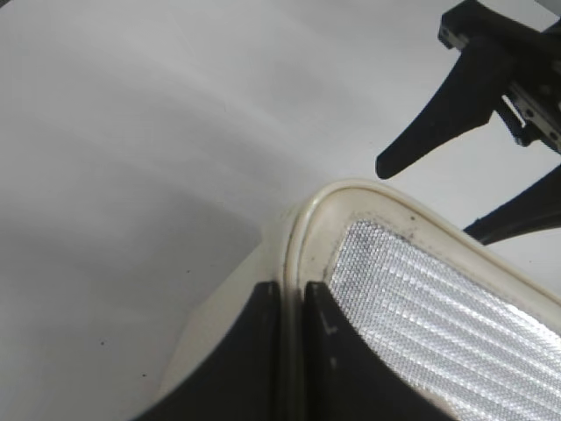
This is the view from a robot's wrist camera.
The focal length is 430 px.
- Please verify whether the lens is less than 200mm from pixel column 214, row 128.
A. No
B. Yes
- A
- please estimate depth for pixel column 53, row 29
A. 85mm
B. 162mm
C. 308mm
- C
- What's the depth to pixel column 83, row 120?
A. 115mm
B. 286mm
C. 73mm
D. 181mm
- B
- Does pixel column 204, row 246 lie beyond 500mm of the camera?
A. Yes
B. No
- B
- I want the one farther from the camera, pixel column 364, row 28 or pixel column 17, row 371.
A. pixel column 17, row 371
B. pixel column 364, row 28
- B
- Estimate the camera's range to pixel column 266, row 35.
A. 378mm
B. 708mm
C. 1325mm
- A
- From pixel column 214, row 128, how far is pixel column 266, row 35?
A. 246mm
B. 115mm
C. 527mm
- B
